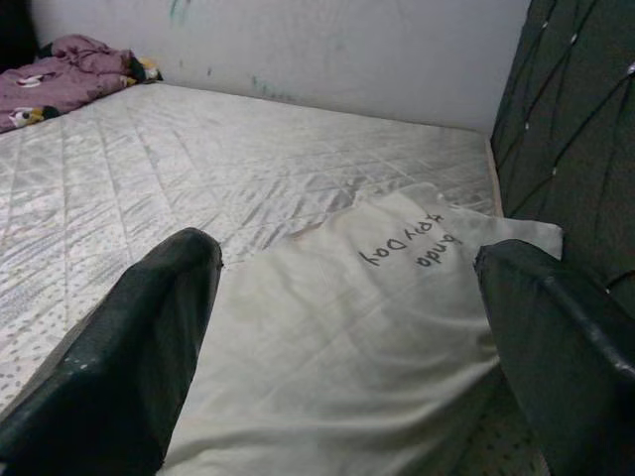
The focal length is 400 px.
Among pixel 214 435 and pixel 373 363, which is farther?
pixel 373 363

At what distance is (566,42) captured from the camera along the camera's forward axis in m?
0.70

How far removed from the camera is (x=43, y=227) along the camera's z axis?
0.73 m

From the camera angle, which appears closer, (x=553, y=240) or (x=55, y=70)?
(x=553, y=240)

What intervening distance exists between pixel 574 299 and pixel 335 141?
1.13m

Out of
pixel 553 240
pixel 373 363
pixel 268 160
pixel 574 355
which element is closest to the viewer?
pixel 574 355

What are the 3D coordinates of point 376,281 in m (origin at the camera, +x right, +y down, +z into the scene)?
(0.059, 0.048, 0.407)

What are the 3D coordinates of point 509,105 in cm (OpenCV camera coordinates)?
(50.6, -33.7, 106.7)

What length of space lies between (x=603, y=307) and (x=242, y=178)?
2.998 ft

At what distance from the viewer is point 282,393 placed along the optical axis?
30.7cm

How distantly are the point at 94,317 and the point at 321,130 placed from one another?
3.977ft

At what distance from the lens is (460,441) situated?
35.8 cm

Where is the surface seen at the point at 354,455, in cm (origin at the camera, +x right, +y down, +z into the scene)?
(2.6, 15.5, 28.1)

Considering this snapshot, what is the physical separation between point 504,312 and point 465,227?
0.44 metres

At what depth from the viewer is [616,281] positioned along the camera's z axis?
38.2 cm

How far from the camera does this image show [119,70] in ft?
4.79

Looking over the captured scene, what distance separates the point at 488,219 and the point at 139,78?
1448mm

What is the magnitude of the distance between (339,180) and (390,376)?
0.67 metres

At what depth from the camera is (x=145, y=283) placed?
0.07 metres

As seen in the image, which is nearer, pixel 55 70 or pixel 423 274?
pixel 423 274

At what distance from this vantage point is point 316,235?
1.694 feet

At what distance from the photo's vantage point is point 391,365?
13.31 inches

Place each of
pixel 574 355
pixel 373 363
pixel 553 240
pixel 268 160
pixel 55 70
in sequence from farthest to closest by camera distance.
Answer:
pixel 55 70, pixel 268 160, pixel 553 240, pixel 373 363, pixel 574 355
